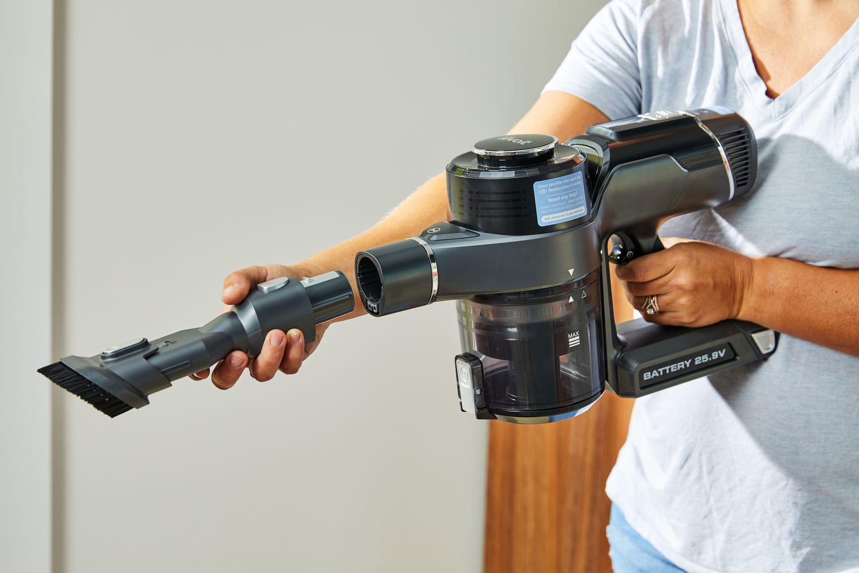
(1) please estimate depth for the silver trim ring at <720, 149>
Measure in inches.
Solution: 40.6
(2) Give the depth of the brush attachment relative to the camera. Measure in inches.
Solution: 31.7
(3) The cordless stick vacuum at <508, 273> — depth in inches?
Solution: 35.5
(4) is the transparent dust cup further away than 80 in from cam
Solution: Nope
(5) How far off is pixel <778, 20> from whoever took this picture in inches?
Solution: 42.5
(6) Is the separation between pixel <776, 21> and the camera under 20 in?
Solution: Nope
(7) What's the z-distance of pixel <106, 396> from the camera in inches?
Solution: 31.9
(8) From where this photo was taken, how far away is pixel <631, 490> in inches?
Solution: 48.3
